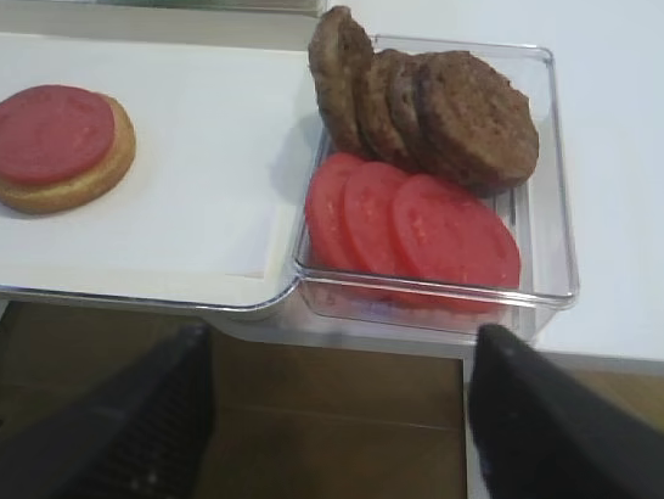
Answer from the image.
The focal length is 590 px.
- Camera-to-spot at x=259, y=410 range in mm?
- 1138 millimetres.
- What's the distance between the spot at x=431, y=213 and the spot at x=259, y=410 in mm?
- 907 millimetres.
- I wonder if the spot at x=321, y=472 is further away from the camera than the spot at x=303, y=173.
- Yes.
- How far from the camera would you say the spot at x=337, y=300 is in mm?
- 298 millimetres.
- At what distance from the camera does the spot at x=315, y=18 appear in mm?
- 437 millimetres.
